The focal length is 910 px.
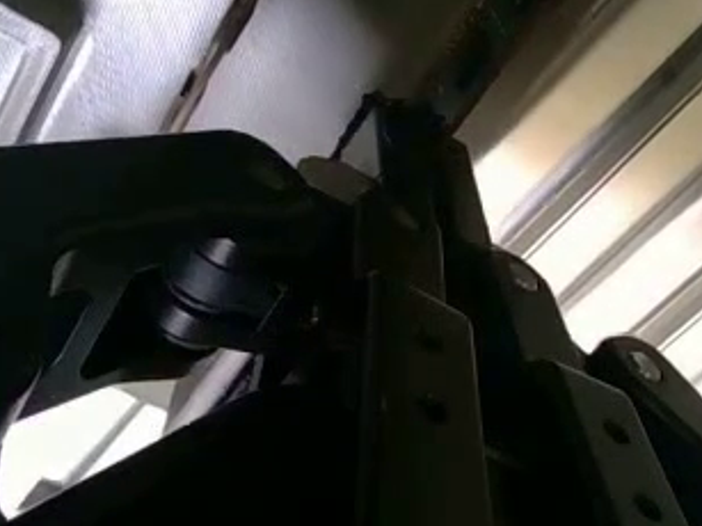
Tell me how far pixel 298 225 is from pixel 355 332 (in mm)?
21

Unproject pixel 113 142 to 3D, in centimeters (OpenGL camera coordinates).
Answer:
(-2.7, 1.4, -10.4)

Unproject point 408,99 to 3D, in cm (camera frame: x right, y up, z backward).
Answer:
(1.0, 3.0, -16.2)

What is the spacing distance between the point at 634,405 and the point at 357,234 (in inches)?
1.55

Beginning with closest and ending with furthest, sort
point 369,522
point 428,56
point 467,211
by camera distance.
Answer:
1. point 369,522
2. point 467,211
3. point 428,56

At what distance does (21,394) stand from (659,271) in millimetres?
147

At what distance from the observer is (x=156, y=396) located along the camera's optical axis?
0.683ft

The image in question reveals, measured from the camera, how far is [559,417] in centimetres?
9.0

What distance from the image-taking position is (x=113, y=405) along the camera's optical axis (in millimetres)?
210

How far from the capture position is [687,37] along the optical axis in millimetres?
159

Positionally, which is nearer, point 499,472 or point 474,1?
point 499,472

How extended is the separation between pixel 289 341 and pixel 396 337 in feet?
0.08

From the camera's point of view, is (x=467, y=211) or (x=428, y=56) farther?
(x=428, y=56)

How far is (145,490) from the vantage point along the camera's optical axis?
2.95 inches

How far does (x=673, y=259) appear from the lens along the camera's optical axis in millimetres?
185

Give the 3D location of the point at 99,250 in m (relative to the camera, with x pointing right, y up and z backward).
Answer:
(-0.025, 0.001, -0.092)

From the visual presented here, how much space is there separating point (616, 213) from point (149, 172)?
0.358ft

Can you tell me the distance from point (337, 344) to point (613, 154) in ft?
0.31

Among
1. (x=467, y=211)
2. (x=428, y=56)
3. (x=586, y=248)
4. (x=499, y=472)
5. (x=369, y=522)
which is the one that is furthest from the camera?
(x=586, y=248)

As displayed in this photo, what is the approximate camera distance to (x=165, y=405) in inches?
8.30

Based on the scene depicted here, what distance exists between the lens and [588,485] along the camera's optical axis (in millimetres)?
82

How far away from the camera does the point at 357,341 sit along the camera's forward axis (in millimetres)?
93

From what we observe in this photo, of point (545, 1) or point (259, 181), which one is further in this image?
point (545, 1)
